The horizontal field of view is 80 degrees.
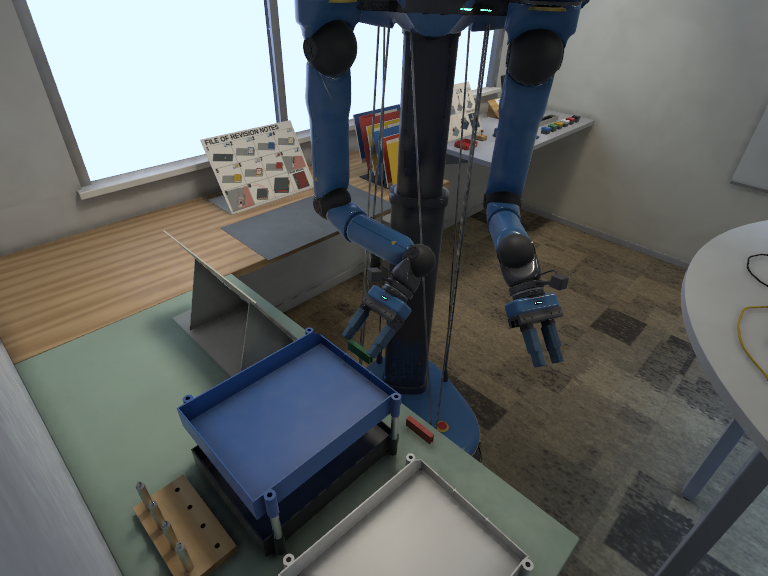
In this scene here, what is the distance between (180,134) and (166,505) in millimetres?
1496

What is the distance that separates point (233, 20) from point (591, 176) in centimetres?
259.2

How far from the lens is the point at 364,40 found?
2307 mm

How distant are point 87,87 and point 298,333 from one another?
3.799 ft

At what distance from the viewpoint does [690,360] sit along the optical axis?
2383 mm

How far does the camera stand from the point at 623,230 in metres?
3.316

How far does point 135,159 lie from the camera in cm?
177.0

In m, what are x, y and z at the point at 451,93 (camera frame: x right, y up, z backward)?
(0.173, 0.497, -1.176)

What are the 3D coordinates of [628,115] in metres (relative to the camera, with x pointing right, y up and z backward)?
(1.595, 1.125, -2.999)

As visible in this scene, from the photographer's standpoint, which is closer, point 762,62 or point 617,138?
point 762,62

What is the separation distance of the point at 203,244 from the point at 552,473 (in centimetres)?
159.7

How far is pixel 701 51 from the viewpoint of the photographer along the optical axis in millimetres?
2611

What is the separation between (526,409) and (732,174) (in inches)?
78.37

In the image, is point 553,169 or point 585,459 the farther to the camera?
point 553,169

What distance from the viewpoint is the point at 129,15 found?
1.563m

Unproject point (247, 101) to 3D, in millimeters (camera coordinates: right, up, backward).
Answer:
(-593, 810, -1998)

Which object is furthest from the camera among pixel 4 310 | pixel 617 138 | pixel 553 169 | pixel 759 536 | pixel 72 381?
pixel 553 169

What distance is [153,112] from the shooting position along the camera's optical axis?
1.745 m

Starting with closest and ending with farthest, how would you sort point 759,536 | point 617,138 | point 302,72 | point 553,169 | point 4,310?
1. point 4,310
2. point 759,536
3. point 302,72
4. point 617,138
5. point 553,169

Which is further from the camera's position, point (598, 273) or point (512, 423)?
point (598, 273)

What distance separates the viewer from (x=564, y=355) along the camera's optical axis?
2.387 meters

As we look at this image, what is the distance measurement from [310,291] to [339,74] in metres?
1.794

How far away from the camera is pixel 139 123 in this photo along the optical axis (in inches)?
67.97
